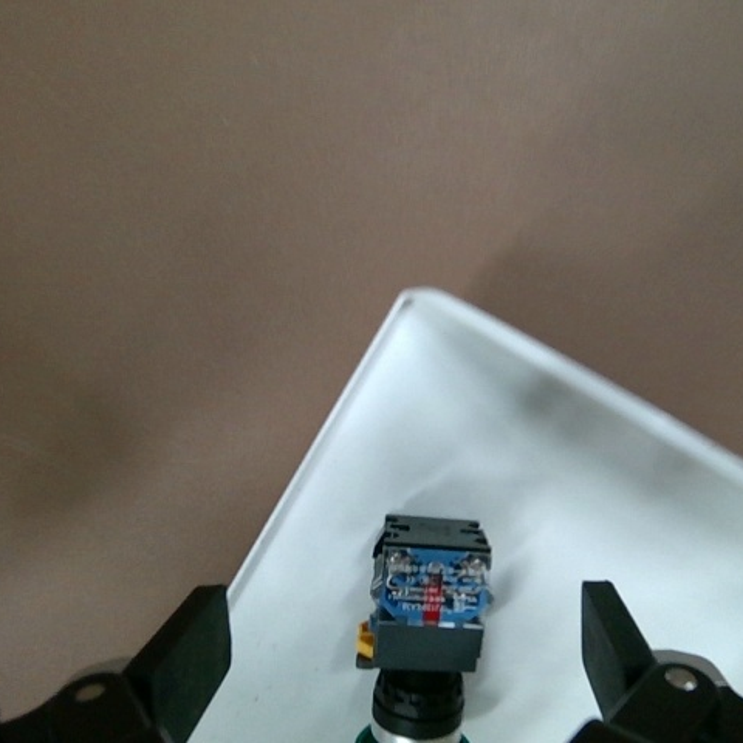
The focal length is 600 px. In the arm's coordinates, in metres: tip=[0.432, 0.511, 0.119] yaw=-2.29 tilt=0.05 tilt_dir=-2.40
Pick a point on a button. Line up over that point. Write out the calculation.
Button: at (431, 598)
Spot straight below the gripper: (407, 483)
Error right in the image ≈ 0.008 m
Error up in the image ≈ -0.027 m
Image right, in the arm's axes = (cos(yaw), sin(yaw)) = (cos(-2.29), sin(-2.29)) = (-0.659, -0.752)
Image up, in the arm's axes = (-sin(yaw), cos(yaw)) = (0.752, -0.659)
Move = error right × image right + error up × image up = 0.008 × (-0.659, -0.752) + (-0.027) × (0.752, -0.659) = (-0.026, 0.012) m
Target = tip + move = (0.432, 0.511) + (-0.026, 0.012) = (0.406, 0.523) m
Distance to move = √((-0.026)² + 0.012²) = 0.029 m
Already lined up (within 0.02 m)? 0.029 ≥ 0.02, so no
